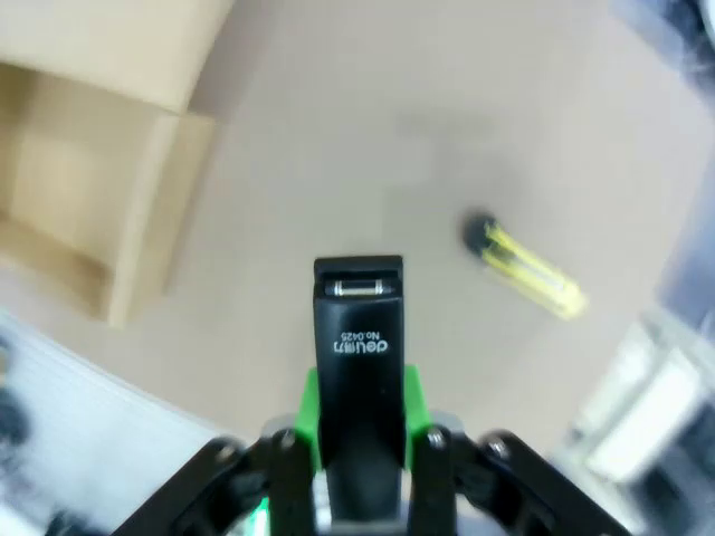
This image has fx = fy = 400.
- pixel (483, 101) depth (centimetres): 32.2
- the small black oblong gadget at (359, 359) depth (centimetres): 11.7
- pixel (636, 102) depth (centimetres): 31.8
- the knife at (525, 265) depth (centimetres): 36.4
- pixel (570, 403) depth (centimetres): 43.6
